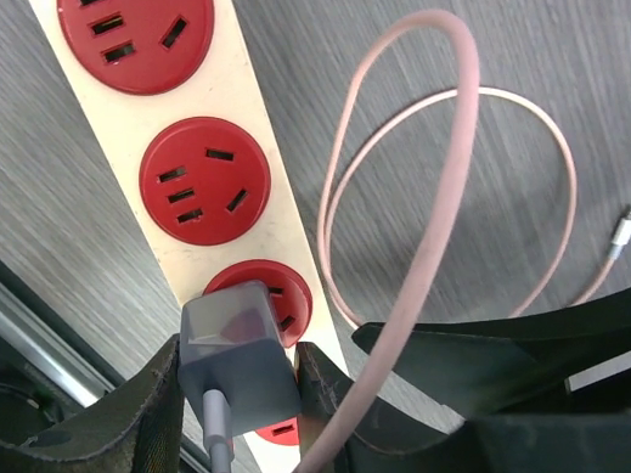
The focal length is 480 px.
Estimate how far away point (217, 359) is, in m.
0.123
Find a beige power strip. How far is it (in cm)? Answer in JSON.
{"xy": [221, 90], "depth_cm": 11.8}
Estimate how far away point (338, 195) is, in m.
0.231
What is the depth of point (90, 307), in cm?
24.2
